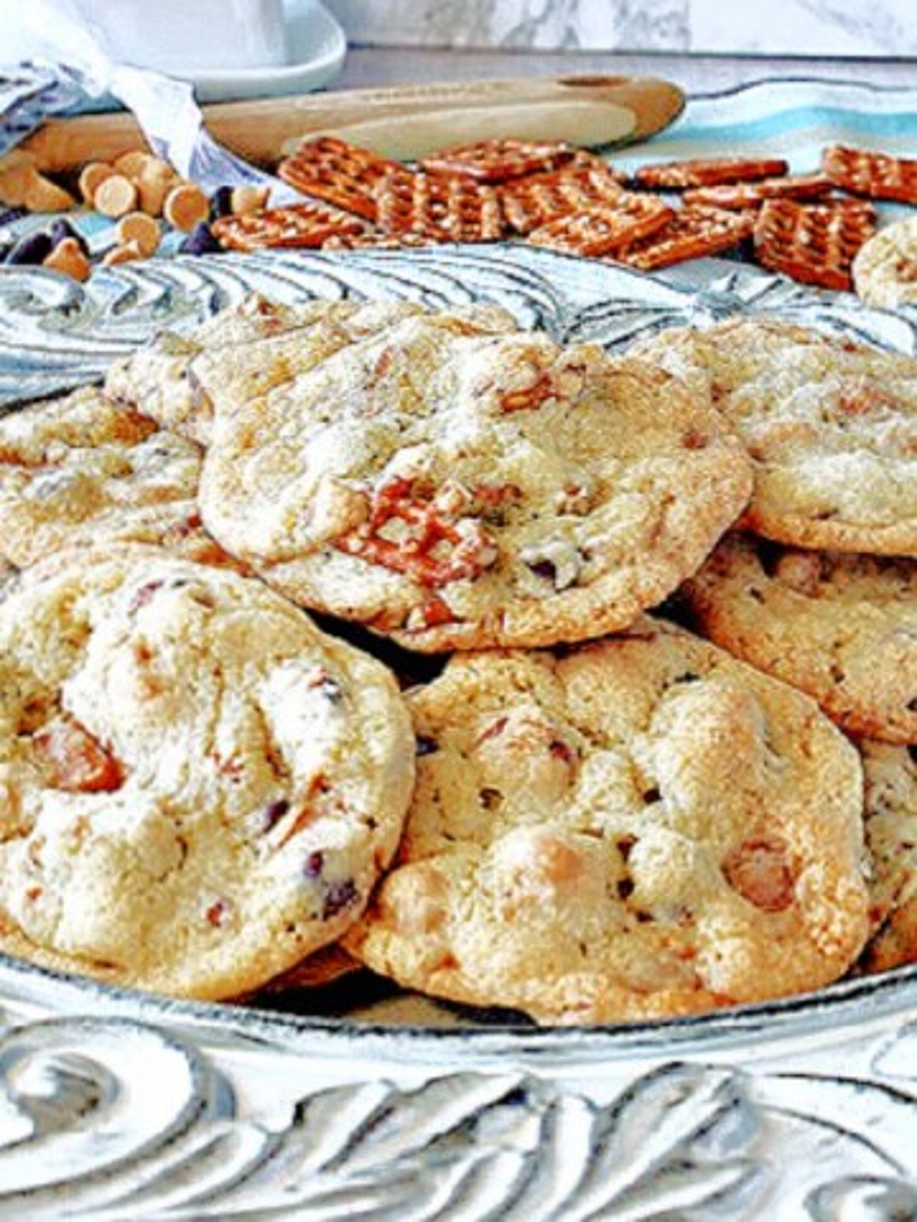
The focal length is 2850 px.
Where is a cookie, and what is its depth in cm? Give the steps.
Pixel: (467, 482)
Opposite edges: (207, 472), (742, 497)
Apparent span = sqrt((742 - 207)^2 + (497 - 472)^2) = 536 px
Physical span ≈ 8.3 cm
Depth = focal length * physical span / apparent span = 2850 * 8.3 / 536 = 44.1 cm
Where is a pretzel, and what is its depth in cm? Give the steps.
Pixel: (419, 538)
Opposite edges: (360, 525), (495, 561)
Apparent span = sqrt((495 - 360)^2 + (561 - 525)^2) = 140 px
Physical span ≈ 2.1 cm
Depth = focal length * physical span / apparent span = 2850 * 2.1 / 140 = 42.8 cm
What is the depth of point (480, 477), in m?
0.439
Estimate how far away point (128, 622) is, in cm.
42.3
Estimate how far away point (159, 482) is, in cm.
45.7
